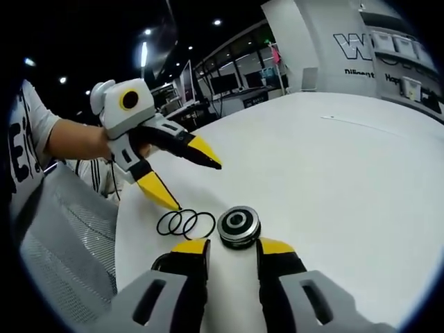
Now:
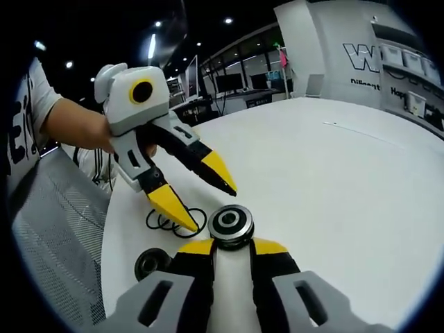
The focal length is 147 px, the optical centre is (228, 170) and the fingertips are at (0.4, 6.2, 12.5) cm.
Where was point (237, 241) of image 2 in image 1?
[245, 240]
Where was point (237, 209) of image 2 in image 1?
[244, 210]
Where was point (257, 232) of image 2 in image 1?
[263, 230]
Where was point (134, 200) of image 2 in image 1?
[143, 207]
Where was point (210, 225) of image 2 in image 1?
[219, 227]
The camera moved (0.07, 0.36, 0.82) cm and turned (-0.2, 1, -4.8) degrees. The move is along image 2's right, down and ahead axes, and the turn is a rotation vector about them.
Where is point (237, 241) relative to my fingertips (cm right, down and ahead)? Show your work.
Match in image 1: (245, 240)
Lens distortion: small
Without the rotation = (245, 240) rotated by (0.2, -1, 4.8) degrees = (237, 240)
Shift in y = 240 - 241 = -1 px, too small to triangulate
Depth by eye: about 11.6 cm
Right of the camera: about 0.8 cm
Down from the camera: about 6.0 cm
Offset = (right, down, depth) - fingertips = (0.8, 6.0, 11.6) - (0.4, 6.2, 12.5) = (0.4, -0.2, -0.9) cm
Would the fingertips close on that exact spot? yes
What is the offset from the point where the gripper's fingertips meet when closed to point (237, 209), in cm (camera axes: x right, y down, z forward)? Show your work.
Match in image 1: (244, 210)
Lens distortion: small
Without the rotation = (244, 210) rotated by (0.2, -1, 4.8) degrees = (238, 210)
Shift in x = 238 - 237 = 1 px, too small to triangulate
Depth by eye: about 13.8 cm
Right of the camera = (x - centre x) * depth / focal length = (237 - 228) * 13.8 / 147 = 0.8 cm
Down from the camera = (y - centre y) * depth / focal length = (209 - 170) * 13.8 / 147 = 3.7 cm
Offset = (right, down, depth) - fingertips = (0.8, 3.7, 13.8) - (0.4, 6.2, 12.5) = (0.4, -2.5, 1.3) cm
Would the fingertips close on that exact spot? no
